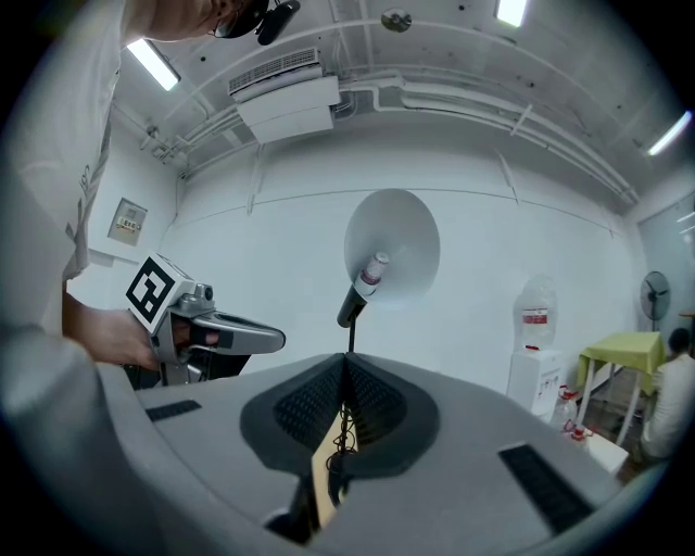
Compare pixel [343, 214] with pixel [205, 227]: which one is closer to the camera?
Pixel [343, 214].
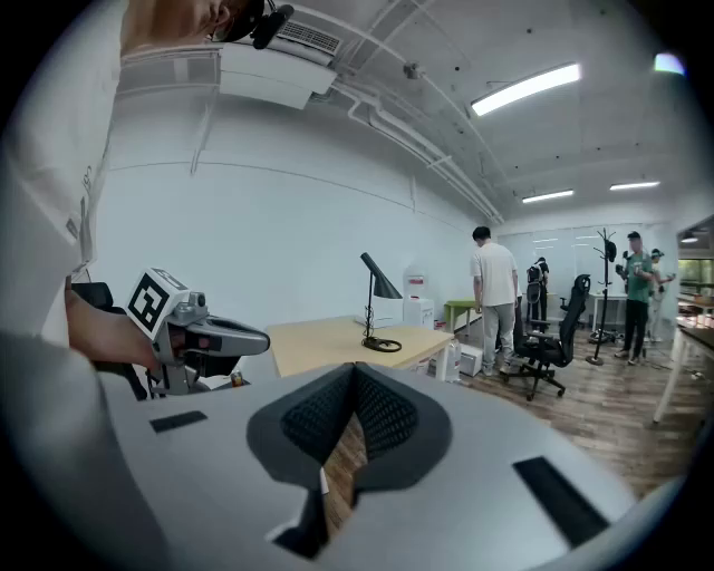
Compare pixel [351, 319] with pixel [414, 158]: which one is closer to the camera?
Pixel [351, 319].
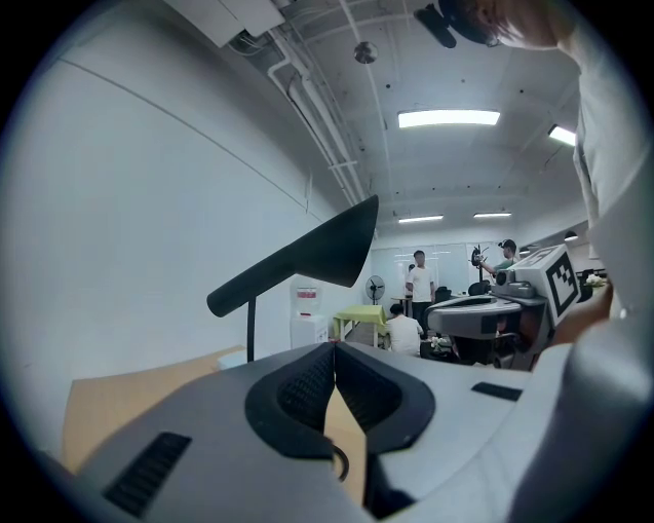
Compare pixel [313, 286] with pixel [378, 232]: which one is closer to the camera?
Pixel [313, 286].
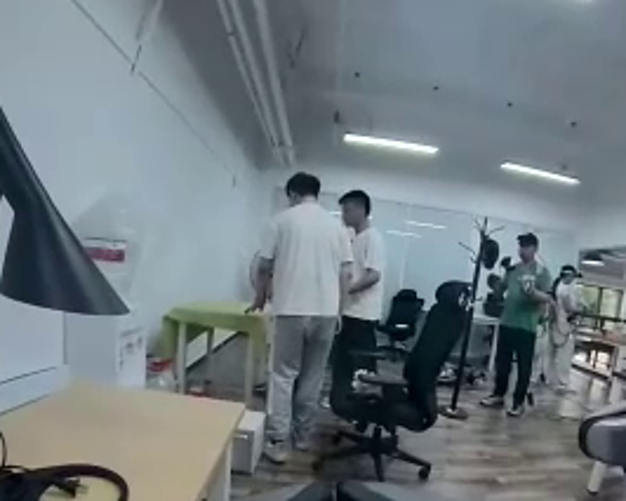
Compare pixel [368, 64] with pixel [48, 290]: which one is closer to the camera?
Pixel [48, 290].
